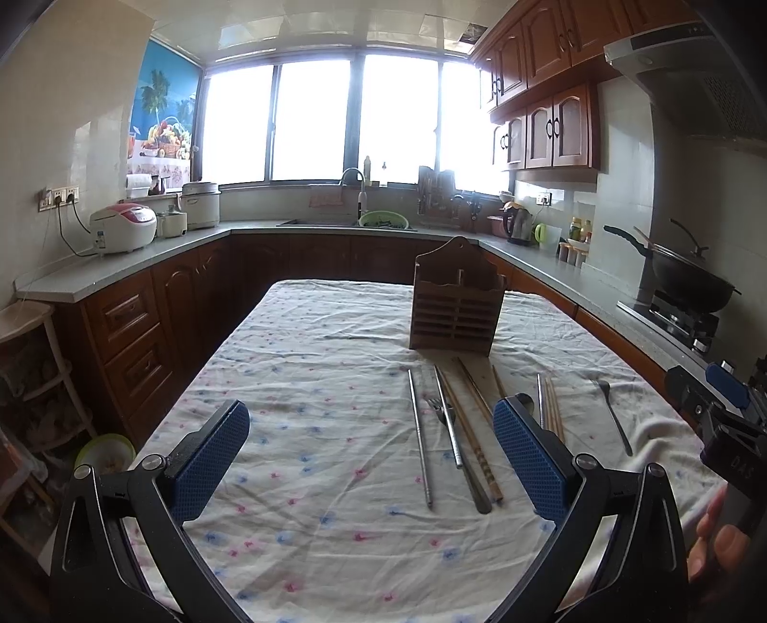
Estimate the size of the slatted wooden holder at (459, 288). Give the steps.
Physical span ≈ 19.0 cm
Edges: (454, 349), (463, 237)
Apparent span = √((463 - 454)² + (349 - 237)²) = 112 px
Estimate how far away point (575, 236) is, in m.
1.257
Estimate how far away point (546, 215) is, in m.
1.624
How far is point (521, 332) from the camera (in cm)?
56.1
